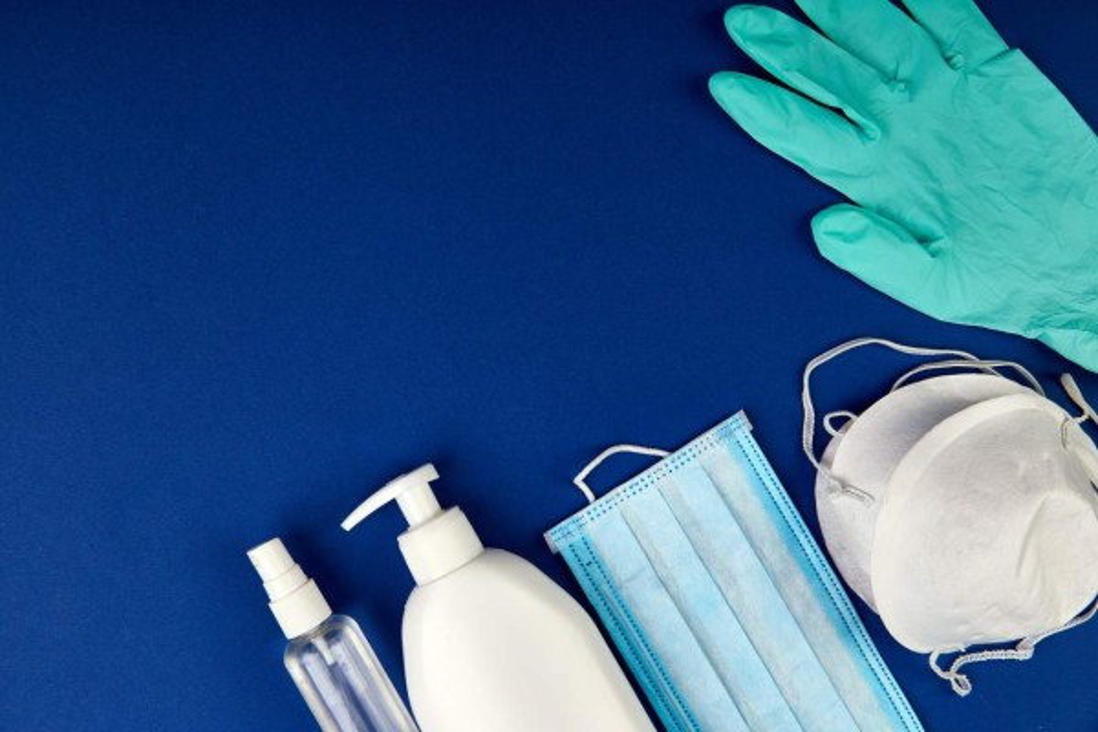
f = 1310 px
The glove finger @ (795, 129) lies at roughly 21 inches from the camera.
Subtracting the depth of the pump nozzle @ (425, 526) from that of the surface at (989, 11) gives 3 inches.
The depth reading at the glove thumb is 21 inches.
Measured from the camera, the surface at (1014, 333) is 22 inches away.
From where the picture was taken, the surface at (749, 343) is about 21 inches away.
